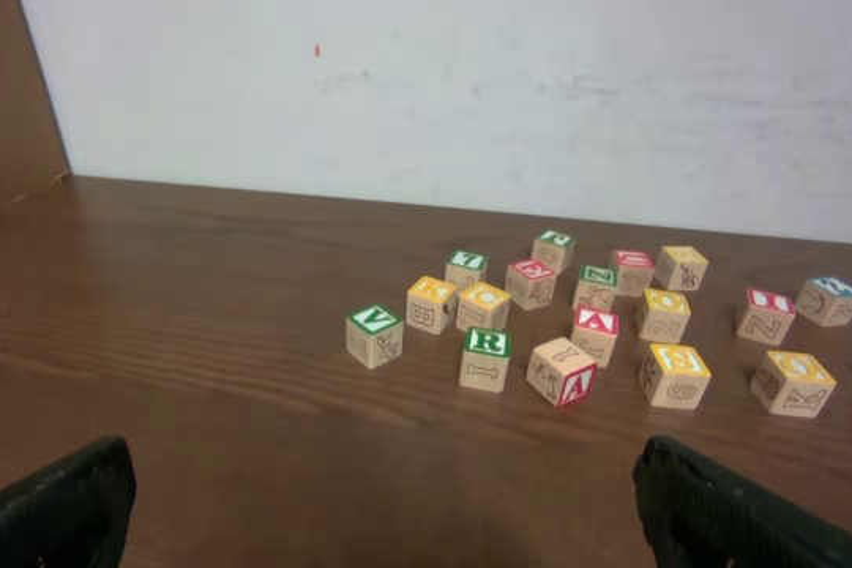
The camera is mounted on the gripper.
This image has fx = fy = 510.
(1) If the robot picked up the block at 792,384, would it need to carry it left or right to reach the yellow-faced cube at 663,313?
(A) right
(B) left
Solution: B
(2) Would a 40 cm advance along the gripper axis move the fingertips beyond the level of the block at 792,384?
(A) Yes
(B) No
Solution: A
